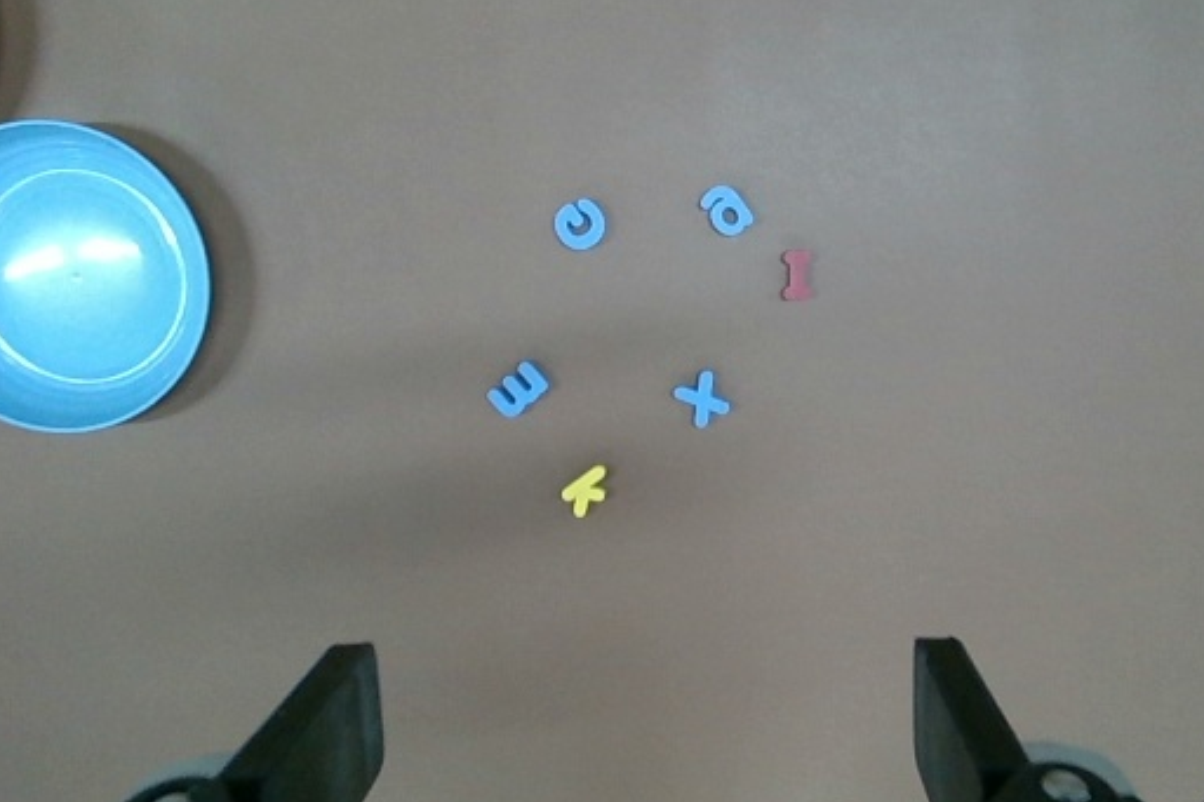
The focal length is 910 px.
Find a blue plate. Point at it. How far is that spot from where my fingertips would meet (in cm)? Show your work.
Where the fingertips would meet: pixel (647, 655), depth ≈ 16.4 cm
Blue plate: pixel (78, 255), depth ≈ 58.9 cm
Forward = object depth - fingertip depth = 58.9 - 16.4 = 42.5 cm
Right of the fingertips ≈ -40.0 cm
Down from the fingertips ≈ -10.5 cm
Straight-line distance = sqrt(forward^2 + right^2 + down^2) = sqrt(42.5^2 + (-40.0)^2 + (-10.5)^2) = 59.3 cm
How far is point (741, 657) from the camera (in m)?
0.625
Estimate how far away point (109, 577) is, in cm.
62.0
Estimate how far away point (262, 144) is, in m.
0.585
